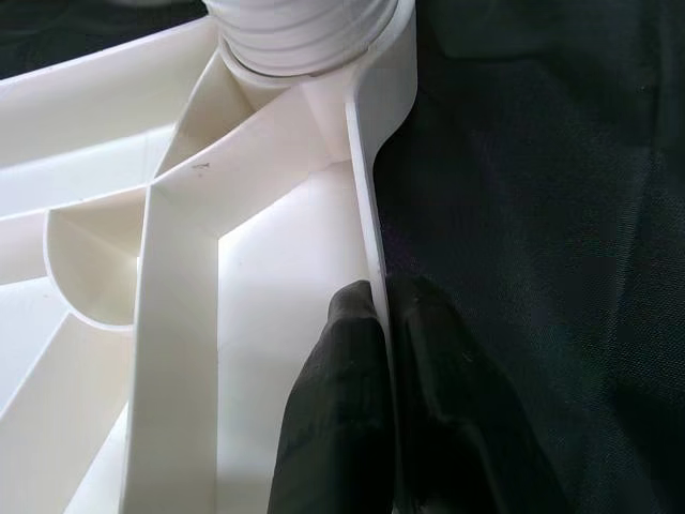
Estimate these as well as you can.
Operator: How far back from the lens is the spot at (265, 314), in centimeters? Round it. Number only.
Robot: 13
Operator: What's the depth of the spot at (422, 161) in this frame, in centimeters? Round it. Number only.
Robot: 14
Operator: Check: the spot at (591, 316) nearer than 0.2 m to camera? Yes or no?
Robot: Yes
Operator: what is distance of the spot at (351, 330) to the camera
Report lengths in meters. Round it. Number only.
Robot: 0.07
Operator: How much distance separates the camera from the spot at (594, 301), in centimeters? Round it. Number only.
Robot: 12
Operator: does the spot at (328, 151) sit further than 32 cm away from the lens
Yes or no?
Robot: No
